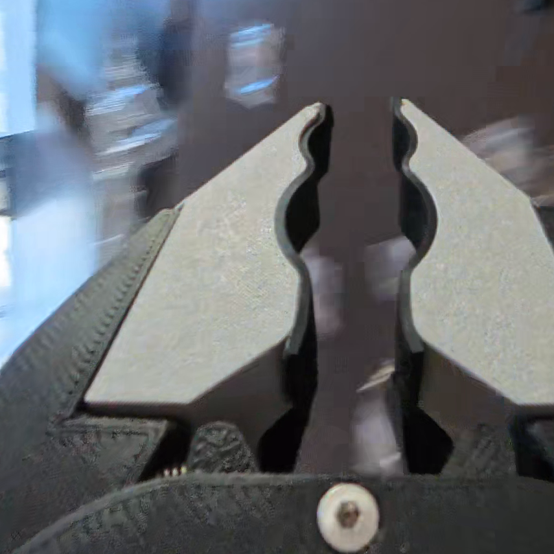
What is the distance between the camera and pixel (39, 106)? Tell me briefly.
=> Estimated at 157.6 centimetres.
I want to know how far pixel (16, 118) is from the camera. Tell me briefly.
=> The depth is 290.5 centimetres.
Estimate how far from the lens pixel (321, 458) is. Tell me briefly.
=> Looks like 48.2 centimetres.
